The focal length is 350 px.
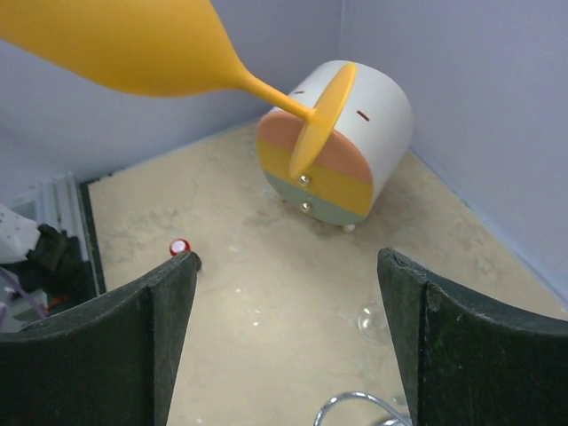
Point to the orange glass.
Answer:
[142,40]

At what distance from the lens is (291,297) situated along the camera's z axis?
61.9cm

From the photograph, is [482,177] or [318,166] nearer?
[318,166]

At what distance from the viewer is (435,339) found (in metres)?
0.09

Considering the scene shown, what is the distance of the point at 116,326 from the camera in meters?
0.08

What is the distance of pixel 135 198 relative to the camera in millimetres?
777

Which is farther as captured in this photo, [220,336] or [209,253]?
[209,253]

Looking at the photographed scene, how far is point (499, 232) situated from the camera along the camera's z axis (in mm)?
659

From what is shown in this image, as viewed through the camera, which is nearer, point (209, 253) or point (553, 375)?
point (553, 375)

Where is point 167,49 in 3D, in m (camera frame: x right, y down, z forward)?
(-0.061, -0.084, 0.171)

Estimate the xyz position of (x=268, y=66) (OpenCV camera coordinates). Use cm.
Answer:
(-5.3, -37.3, 85.4)

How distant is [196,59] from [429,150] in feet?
2.23

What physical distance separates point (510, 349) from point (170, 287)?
9.5cm

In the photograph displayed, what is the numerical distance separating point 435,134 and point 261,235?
0.42m

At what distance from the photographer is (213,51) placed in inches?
7.19

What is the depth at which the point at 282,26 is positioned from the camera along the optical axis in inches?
31.23

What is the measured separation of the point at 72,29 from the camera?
0.16m

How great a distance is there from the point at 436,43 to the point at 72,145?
2.566 ft
